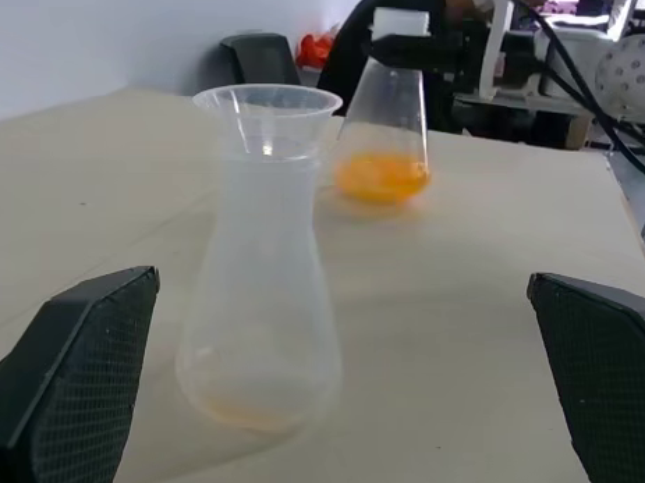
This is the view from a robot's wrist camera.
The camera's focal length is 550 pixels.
Camera-wise, point (59,397) or point (460,78), which is closer?
Answer:
Point (59,397).
Point (578,95) — depth?
Answer:
Approximately 0.404 metres.
Checking: how far is point (102,430) from point (223,439)?
Answer:
Approximately 0.196 metres.
For this photo, is point (587,75) or point (223,439) closer to the camera?
Answer:
Point (223,439).
I'm wondering how far point (460,78) is from point (578,95).
Answer:
Approximately 0.086 metres.
Taking 0.2 metres as the threshold, is point (408,48) beyond it from the camera? Return a boolean.
Answer:
True
Kindly provide the distance between point (587,75) and point (59,397).
Answer:
Approximately 0.428 metres.
distance from camera to point (102,430)?
Answer:
Approximately 0.072 metres.
